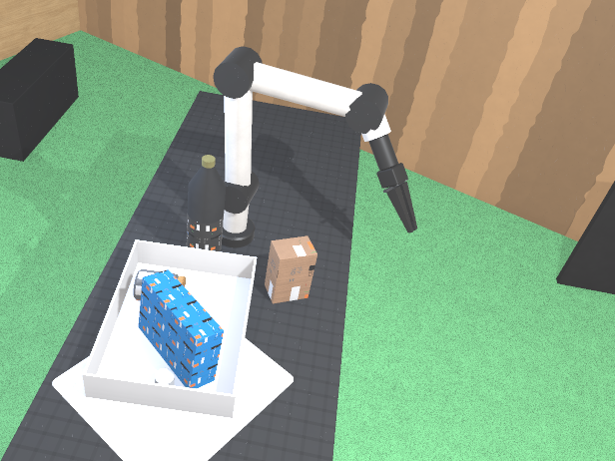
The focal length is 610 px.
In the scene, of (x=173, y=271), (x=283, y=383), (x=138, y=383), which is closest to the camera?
(x=138, y=383)

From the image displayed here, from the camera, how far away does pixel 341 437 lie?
7.443 feet

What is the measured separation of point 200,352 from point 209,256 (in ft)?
1.158

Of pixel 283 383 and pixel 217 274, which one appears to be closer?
pixel 283 383

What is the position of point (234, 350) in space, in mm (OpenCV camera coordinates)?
(-164, 268, 1342)

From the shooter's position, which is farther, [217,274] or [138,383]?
[217,274]

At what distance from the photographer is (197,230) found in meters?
1.435

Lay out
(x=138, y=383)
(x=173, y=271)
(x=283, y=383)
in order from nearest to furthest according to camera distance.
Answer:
(x=138, y=383) → (x=283, y=383) → (x=173, y=271)

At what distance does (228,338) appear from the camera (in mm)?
1365

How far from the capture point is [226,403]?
1.187 metres

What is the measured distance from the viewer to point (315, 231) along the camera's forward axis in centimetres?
169.9

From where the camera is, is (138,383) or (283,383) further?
(283,383)

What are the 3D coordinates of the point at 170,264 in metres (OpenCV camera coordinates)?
(-0.344, 0.086, 1.499)

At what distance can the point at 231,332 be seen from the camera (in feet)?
4.524

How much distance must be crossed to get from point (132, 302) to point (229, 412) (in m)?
0.373

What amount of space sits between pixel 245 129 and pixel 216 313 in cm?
43.7

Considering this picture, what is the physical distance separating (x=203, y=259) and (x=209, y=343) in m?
0.349

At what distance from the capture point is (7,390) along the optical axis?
218.1 cm

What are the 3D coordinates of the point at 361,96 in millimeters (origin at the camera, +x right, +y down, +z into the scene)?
(121, -302, 1376)

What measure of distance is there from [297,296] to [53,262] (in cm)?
165.4

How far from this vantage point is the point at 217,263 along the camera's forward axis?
1.489m

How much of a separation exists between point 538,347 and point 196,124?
71.33 inches

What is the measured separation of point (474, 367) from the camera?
2.624m
